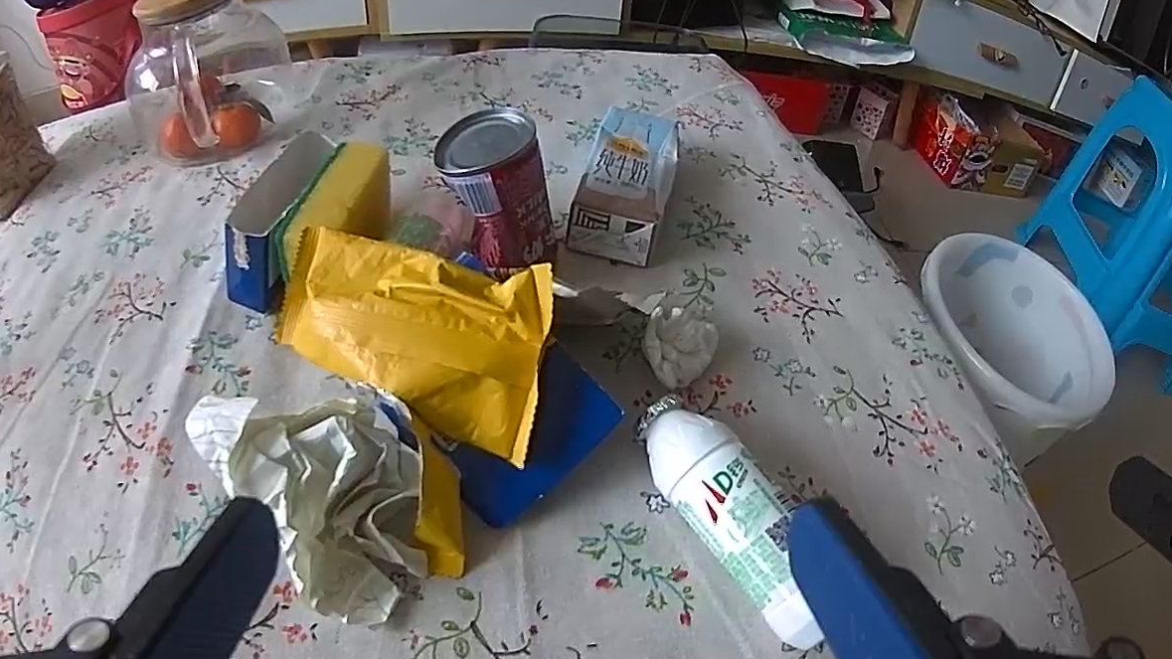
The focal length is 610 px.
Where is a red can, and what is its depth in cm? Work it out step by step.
Location: (497, 188)
Endpoints: (456, 197), (545, 180)
Span in pixels = sqrt((545 - 456)^2 + (197 - 180)^2) = 91 px
Physical span: about 4.2 cm
Depth = focal length * physical span / span in pixels = 610 * 4.2 / 91 = 28.2 cm
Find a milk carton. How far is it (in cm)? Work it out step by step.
Location: (622, 184)
Endpoints: (584, 173), (668, 199)
Span in pixels = sqrt((668 - 584)^2 + (199 - 173)^2) = 88 px
Physical span: about 4.9 cm
Depth = focal length * physical span / span in pixels = 610 * 4.9 / 88 = 34.0 cm
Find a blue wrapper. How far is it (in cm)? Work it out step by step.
Location: (556, 434)
Endpoints: (465, 504), (594, 378)
Span in pixels = sqrt((594 - 465)^2 + (504 - 378)^2) = 180 px
Physical span: about 7.0 cm
Depth = focal length * physical span / span in pixels = 610 * 7.0 / 180 = 23.7 cm
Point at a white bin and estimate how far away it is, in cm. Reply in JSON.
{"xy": [1022, 334], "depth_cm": 41.7}
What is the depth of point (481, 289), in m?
0.24
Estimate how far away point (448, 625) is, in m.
0.21
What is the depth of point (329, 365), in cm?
23.9
